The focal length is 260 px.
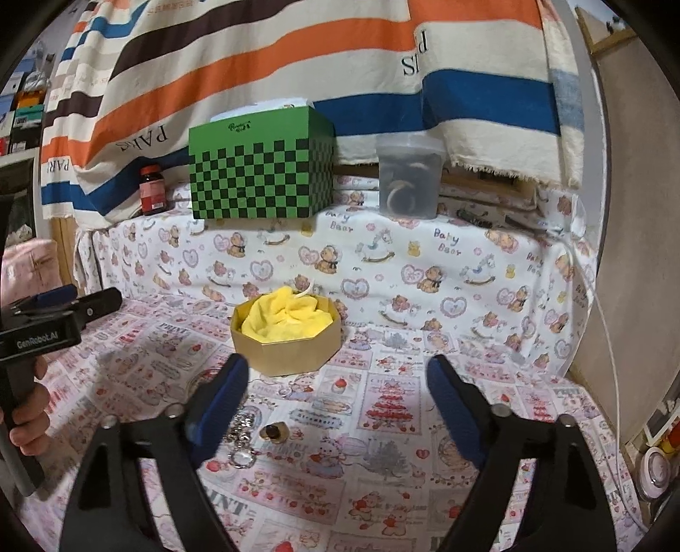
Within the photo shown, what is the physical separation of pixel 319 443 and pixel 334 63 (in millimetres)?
463

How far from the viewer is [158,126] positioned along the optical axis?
310mm

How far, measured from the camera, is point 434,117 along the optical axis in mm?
262

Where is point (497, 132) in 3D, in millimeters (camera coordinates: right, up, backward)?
(155, 151, -186)

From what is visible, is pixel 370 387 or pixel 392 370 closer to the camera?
pixel 370 387

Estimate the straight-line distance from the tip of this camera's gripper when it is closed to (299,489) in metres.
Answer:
0.105

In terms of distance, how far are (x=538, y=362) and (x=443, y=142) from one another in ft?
1.154

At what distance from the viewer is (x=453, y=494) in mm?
125

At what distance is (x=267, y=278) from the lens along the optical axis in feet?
1.164

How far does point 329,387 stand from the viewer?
23.5cm

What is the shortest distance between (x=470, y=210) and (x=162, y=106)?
1.794 feet

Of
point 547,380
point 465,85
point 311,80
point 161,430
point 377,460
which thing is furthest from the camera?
point 311,80

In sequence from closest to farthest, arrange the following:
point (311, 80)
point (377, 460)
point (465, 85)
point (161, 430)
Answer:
point (161, 430)
point (377, 460)
point (465, 85)
point (311, 80)

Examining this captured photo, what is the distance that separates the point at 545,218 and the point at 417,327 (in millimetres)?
282

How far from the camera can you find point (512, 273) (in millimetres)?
275

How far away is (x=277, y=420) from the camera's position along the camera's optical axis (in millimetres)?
194

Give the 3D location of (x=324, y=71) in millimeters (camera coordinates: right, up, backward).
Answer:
(-21, 321, -292)

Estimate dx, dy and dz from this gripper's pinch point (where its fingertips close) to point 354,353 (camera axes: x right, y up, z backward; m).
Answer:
(0.017, -0.040, -0.158)

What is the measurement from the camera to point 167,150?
0.360 meters

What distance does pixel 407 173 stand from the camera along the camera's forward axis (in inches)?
11.10

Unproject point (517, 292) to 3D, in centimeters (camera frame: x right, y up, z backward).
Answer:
(23.5, -0.8, -28.2)

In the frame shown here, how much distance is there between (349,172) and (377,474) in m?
0.404

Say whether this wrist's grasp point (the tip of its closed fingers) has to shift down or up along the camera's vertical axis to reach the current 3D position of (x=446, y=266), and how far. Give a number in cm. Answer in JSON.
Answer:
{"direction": "up", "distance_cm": 6.0}

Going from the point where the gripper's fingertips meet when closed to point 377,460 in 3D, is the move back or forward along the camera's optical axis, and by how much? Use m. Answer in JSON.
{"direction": "forward", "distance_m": 0.030}

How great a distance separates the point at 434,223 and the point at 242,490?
0.319 metres

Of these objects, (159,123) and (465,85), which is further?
(159,123)

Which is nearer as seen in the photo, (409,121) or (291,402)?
(291,402)
